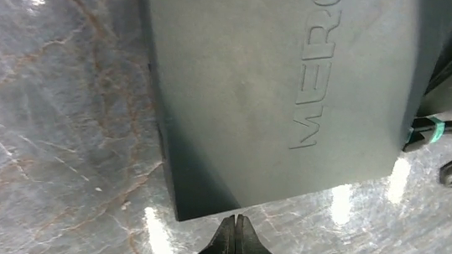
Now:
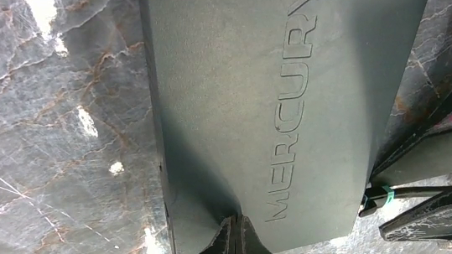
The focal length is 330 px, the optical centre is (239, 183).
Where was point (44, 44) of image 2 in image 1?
out of view
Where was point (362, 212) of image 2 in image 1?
[407, 146]
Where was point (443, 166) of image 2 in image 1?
out of view
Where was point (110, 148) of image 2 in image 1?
[78, 39]
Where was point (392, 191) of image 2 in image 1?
[442, 123]
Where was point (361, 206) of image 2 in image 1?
[406, 140]
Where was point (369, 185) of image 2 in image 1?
[411, 117]
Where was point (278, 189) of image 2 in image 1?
[309, 98]
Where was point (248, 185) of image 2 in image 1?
[269, 89]
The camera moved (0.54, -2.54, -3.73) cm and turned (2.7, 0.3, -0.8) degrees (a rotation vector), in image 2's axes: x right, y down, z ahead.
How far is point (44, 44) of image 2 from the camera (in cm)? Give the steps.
Match in image 1: out of view, so can't triangulate
Depth by eye ≈ 10.9 cm
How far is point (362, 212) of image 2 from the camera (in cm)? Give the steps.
Match in image 1: (407, 146)
Lens distortion: small
With the camera's turn undone = (407, 146) rotated by (-2.7, -0.3, 0.8) degrees = (405, 164)
Disparity in y = 164 − 212 = -48 px
Pixels from centre = 164 − 183 = -19 px
Depth = (focal length × move down − pixels from centre × move ahead) ÷ disparity = (330 × (-2.54) − (-19) × (-3.73)) ÷ (-48) = (-838.2 − 70.87) ÷ (-48) = -909.07 ÷ (-48) = 18.9 cm
